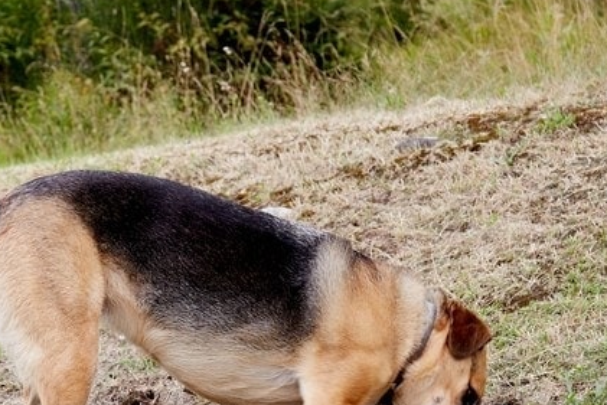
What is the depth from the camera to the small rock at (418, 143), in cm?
820.3
